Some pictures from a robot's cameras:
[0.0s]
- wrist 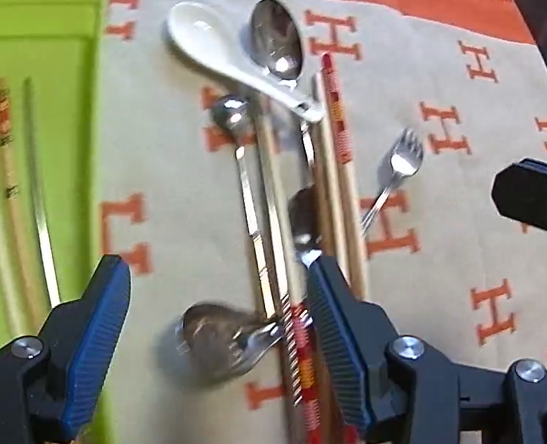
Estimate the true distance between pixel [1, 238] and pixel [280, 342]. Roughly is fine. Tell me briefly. Approximately 154 mm.
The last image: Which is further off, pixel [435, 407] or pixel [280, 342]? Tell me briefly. Pixel [280, 342], I'd say.
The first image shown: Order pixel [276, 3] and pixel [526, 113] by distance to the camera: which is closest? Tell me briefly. The closer one is pixel [276, 3].
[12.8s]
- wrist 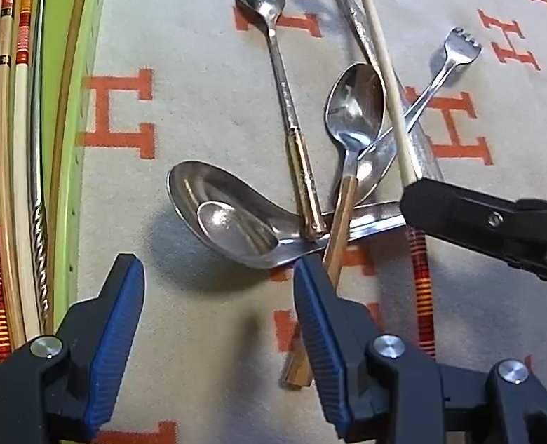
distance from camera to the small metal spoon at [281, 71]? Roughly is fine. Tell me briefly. Around 188 mm.
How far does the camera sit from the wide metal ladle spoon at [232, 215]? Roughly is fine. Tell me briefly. Around 148 mm.
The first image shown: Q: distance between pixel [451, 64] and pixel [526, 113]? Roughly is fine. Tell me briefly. My estimate is 106 mm.
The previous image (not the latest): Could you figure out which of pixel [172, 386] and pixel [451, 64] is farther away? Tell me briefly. pixel [451, 64]
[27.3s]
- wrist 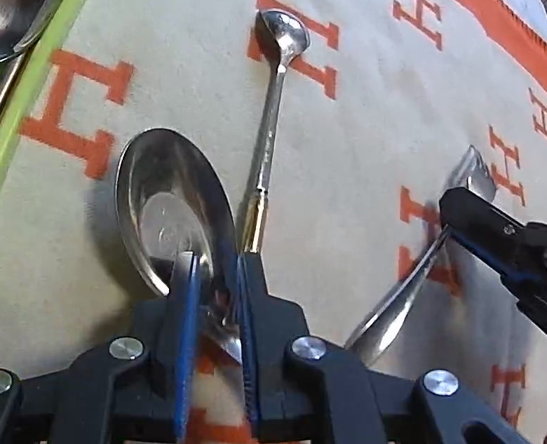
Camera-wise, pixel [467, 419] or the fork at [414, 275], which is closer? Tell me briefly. Pixel [467, 419], it seems.
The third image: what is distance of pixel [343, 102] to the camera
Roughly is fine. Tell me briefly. Depth: 192 mm.
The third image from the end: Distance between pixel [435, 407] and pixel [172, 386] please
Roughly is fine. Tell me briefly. Straight line: 163 mm.
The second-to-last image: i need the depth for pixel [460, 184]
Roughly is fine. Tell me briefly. I'd estimate 197 mm.
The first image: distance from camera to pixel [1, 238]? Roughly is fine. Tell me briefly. About 189 mm from the camera.
